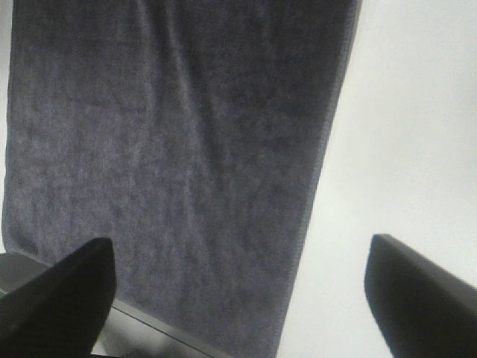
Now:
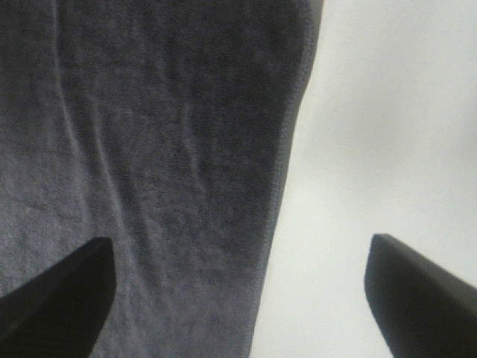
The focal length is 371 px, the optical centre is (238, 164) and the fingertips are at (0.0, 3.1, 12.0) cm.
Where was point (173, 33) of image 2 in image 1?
out of view
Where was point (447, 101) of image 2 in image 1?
out of view
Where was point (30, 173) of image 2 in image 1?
[95, 69]
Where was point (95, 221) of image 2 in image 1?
[161, 107]
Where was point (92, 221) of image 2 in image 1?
[157, 108]
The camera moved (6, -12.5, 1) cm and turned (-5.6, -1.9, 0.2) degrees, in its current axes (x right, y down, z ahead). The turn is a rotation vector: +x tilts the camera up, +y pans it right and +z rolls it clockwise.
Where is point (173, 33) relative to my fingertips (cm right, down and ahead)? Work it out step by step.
In image 1: out of view, so can't triangulate
Depth by eye ≈ 24.0 cm
Right of the camera = (x - centre x) · depth / focal length = (173 - 238) · 24.0 / 371 = -4.2 cm
Down from the camera = (y - centre y) · depth / focal length = (33 - 164) · 24.0 / 371 = -8.5 cm
Offset = (right, down, depth) - fingertips = (-4.2, -8.5, 24.0) - (0.0, 3.1, 12.0) = (-4.2, -11.6, 12.0) cm
If I closed now, would that point be between the fingertips? no
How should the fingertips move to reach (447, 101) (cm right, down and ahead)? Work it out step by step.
In image 1: out of view, so can't triangulate
Depth by eye ≈ 19.6 cm
Right of the camera = (x - centre x) · depth / focal length = (447 - 238) · 19.6 / 371 = 11.0 cm
Down from the camera = (y - centre y) · depth / focal length = (101 - 164) · 19.6 / 371 = -3.3 cm
Offset = (right, down, depth) - fingertips = (11.0, -3.3, 19.6) - (0.0, 3.1, 12.0) = (11.0, -6.4, 7.6) cm
If I closed now, would that point be between the fingertips? no
